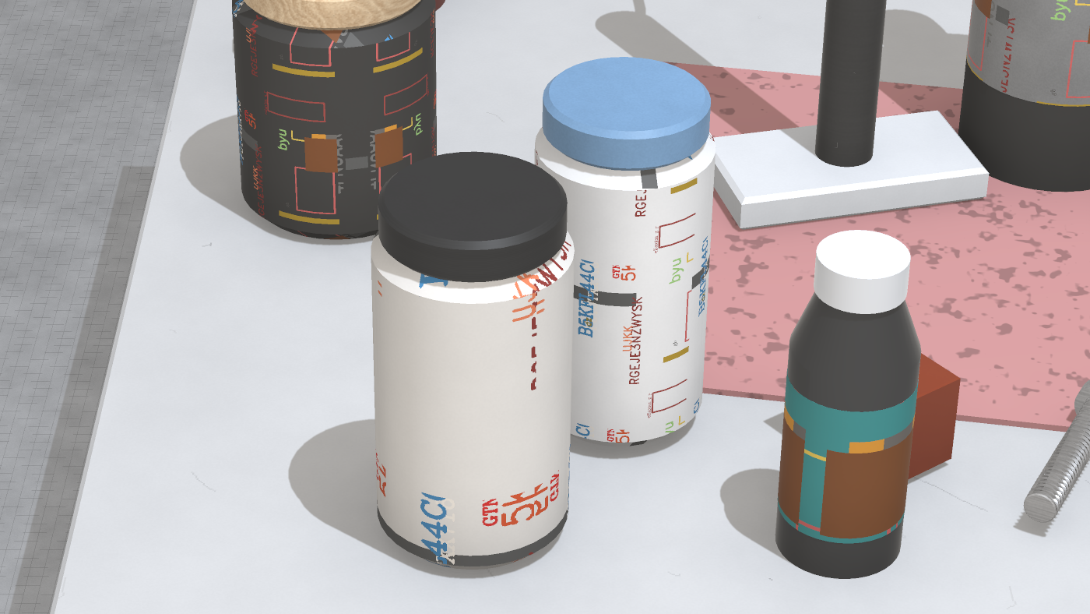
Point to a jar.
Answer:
[472, 358]

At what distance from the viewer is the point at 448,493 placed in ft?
2.941

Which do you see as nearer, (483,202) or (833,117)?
(483,202)

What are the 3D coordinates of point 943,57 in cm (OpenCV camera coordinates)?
(18.0, -11.3, 123.8)

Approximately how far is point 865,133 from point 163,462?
32.5 centimetres

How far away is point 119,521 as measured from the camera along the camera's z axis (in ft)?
3.083

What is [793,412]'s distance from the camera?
897 millimetres

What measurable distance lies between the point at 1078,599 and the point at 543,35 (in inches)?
17.42

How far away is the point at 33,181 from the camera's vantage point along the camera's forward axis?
2.596 metres

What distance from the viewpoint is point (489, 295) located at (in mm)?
857

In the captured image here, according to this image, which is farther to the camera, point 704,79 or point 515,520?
point 704,79

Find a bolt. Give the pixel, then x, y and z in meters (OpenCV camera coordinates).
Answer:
(1062, 464), at (0.178, 0.054, 0.946)

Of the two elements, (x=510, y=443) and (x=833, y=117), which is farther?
(x=833, y=117)

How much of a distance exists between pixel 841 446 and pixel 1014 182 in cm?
28.2

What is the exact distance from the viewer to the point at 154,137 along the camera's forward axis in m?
2.670

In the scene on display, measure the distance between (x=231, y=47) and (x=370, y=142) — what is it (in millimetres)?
189

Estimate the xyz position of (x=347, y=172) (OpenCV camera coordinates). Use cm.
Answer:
(-7.7, -5.3, 107.5)

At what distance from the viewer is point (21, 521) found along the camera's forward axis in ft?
7.054

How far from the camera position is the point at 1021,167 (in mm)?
1131
